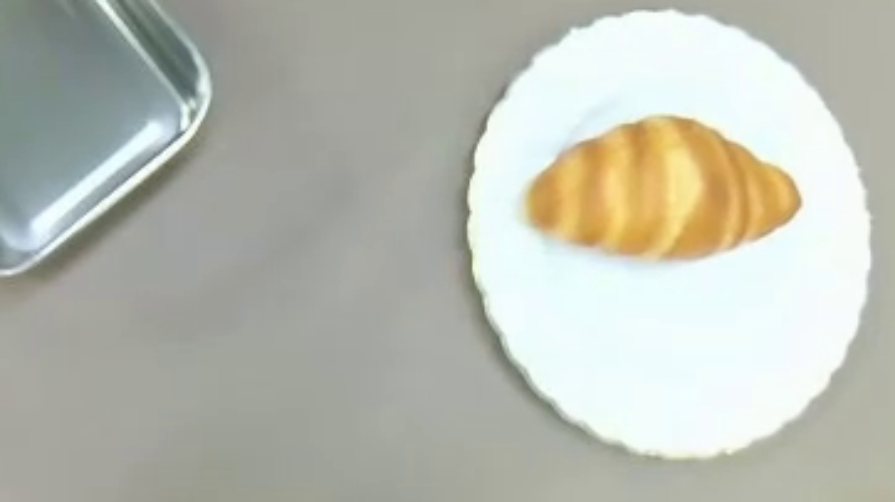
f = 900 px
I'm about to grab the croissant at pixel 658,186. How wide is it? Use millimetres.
66 mm
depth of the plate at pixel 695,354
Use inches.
17.1 in
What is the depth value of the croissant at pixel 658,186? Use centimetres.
38.8 cm
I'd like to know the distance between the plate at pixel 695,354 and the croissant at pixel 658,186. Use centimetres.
9.4 cm
